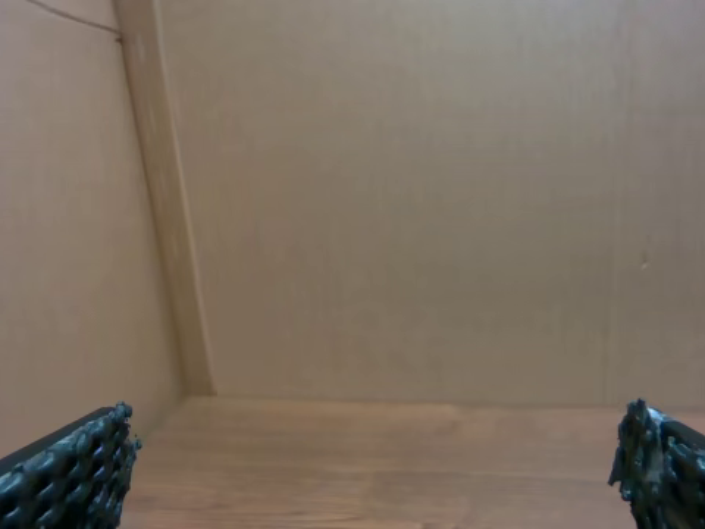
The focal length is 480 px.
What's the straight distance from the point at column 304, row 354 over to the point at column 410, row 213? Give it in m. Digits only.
0.31

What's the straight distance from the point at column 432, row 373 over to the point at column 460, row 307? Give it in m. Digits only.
0.12

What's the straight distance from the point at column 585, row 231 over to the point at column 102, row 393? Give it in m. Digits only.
0.77

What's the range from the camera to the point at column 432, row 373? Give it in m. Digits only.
0.78

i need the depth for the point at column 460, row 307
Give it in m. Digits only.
0.75

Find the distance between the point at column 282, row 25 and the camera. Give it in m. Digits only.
0.72

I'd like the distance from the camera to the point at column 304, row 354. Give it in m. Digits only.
0.84

